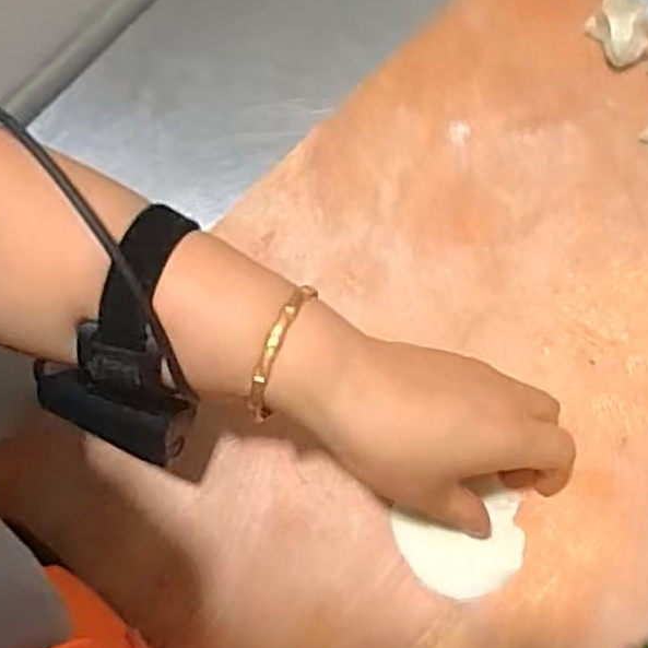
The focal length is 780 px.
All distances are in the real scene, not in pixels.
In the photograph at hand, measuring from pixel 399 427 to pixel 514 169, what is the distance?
0.714 ft

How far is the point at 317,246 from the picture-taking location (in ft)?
1.573

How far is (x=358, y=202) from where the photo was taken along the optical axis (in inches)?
19.11

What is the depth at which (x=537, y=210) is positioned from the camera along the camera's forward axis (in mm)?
474

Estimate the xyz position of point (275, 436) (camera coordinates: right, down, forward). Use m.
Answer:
(-0.025, 0.066, 0.451)

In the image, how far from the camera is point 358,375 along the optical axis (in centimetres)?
34.3

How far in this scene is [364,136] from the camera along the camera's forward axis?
0.498 meters

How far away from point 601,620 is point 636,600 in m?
0.023

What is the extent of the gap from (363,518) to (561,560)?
0.113 metres

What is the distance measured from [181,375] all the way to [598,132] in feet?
0.997

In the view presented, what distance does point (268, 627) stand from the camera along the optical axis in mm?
422

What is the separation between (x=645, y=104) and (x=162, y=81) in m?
0.307

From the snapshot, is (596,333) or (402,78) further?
(402,78)

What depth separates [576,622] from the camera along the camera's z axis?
0.395 meters

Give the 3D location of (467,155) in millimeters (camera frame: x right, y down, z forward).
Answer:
(91, -101, 489)

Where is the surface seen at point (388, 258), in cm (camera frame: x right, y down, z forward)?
(4.1, -3.7, 47.2)

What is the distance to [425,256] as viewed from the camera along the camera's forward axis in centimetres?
47.0

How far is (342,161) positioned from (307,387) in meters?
0.204

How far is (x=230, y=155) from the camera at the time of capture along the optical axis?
1.686ft
